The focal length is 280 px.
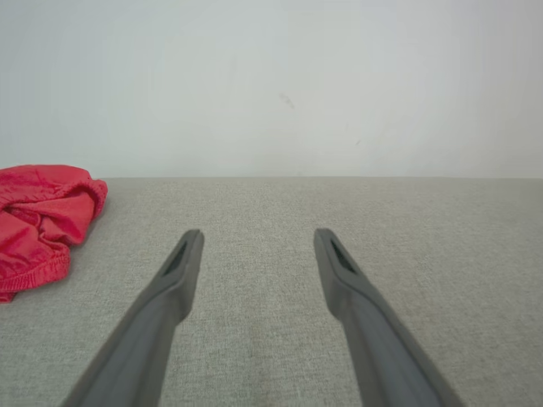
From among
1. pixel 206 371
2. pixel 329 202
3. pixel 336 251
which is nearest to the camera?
pixel 336 251

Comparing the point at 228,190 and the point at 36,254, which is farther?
the point at 228,190

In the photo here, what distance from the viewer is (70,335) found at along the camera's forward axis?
0.560ft

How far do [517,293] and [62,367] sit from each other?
1.140ft

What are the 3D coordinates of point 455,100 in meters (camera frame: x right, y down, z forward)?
(0.391, -0.219, 0.611)

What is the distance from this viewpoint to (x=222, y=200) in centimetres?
33.3

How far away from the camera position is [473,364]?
0.593 feet

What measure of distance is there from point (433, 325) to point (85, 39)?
616 millimetres

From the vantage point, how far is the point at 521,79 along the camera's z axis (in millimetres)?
611

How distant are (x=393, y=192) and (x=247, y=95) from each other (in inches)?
12.60

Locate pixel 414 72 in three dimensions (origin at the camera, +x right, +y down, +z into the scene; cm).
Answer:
(28.3, -25.9, 56.8)

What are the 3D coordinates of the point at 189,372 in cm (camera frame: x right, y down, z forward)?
(-4.9, 10.3, 16.0)

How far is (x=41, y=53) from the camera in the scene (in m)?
0.44

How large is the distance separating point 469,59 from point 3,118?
91.4 cm

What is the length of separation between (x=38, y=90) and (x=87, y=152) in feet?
0.43

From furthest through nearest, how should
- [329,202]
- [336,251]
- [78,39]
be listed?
[78,39]
[329,202]
[336,251]

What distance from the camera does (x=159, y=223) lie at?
0.28 metres

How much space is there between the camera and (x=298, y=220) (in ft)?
1.00

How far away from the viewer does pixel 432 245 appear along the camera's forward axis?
0.925 feet

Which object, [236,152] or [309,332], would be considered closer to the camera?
[309,332]

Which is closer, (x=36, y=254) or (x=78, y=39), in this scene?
(x=36, y=254)

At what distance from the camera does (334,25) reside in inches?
19.88

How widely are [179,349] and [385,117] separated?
0.59m
